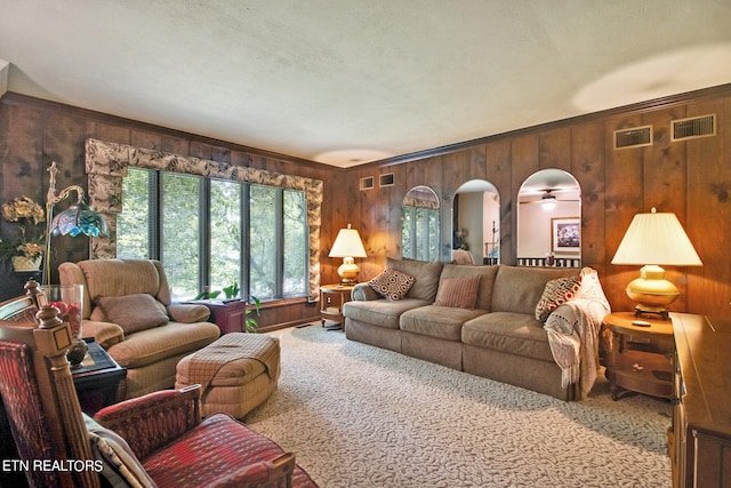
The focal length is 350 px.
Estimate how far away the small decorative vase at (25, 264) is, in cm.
284.6
